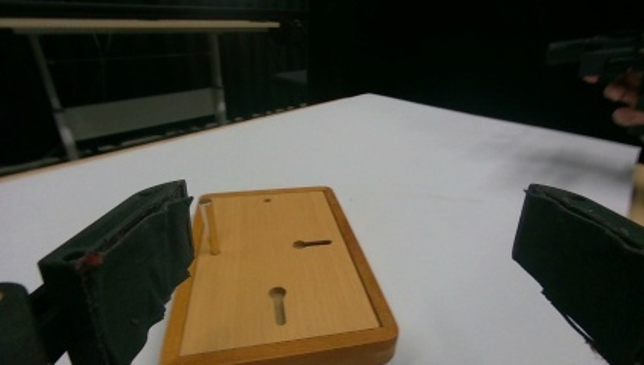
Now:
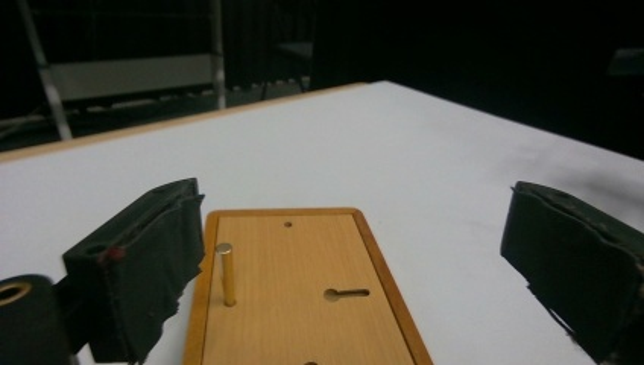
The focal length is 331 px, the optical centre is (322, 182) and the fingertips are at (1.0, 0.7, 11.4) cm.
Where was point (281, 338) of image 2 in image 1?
[255, 273]
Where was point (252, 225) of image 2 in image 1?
[237, 202]
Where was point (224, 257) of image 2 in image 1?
[207, 209]
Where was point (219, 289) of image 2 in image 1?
[206, 244]
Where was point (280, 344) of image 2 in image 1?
[254, 277]
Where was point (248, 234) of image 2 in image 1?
[232, 209]
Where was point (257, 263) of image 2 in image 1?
[239, 227]
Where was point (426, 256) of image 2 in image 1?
[391, 222]
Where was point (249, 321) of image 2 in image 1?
[230, 264]
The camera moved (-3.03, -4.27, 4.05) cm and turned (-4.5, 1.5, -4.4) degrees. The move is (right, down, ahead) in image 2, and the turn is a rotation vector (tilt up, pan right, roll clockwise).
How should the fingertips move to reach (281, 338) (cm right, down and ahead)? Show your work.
Match in image 1: (255, 273)
Lens distortion: small
With the camera's turn undone = (255, 273) rotated by (4.5, -1.5, 4.4) degrees = (241, 240)
Parallax in y = 240 - 338 = -98 px
Pixels from centre = 240 - 182 = 58 px
Depth = (focal length * move down - pixels from centre * move ahead) / parallax = (331 * (-4.27) - 58 * 4.05) / (-98) = (-1413.37 - 234.9) / (-98) = -1648.27 / (-98) = 16.8 cm
Right of the camera = (x - centre x) * depth / focal length = (281 - 322) * 16.8 / 331 = -2.1 cm
Down from the camera = (y - centre y) * depth / focal length = (338 - 182) * 16.8 / 331 = 7.9 cm
Offset = (right, down, depth) - fingertips = (-2.1, 7.9, 16.8) - (1.0, 0.7, 11.4) = (-3.1, 7.2, 5.4) cm
Would closing now pinch that exact spot? no
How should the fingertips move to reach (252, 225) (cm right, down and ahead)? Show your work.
Match in image 1: (237, 202)
Lens distortion: small
With the camera's turn undone = (237, 202) rotated by (4.5, -1.5, 4.4) degrees = (227, 169)
Parallax in y = 169 - 225 = -56 px
Pixels from centre = 169 - 182 = -13 px
Depth = (focal length * move down - pixels from centre * move ahead) / parallax = (331 * (-4.27) - (-13) * 4.05) / (-56) = (-1413.37 - (-52.65)) / (-56) = -1360.72 / (-56) = 24.3 cm
Right of the camera = (x - centre x) * depth / focal length = (252 - 322) * 24.3 / 331 = -5.1 cm
Down from the camera = (y - centre y) * depth / focal length = (225 - 182) * 24.3 / 331 = 3.2 cm
Offset = (right, down, depth) - fingertips = (-5.1, 3.2, 24.3) - (1.0, 0.7, 11.4) = (-6.1, 2.5, 12.9) cm
Would closing now pinch that exact spot? no
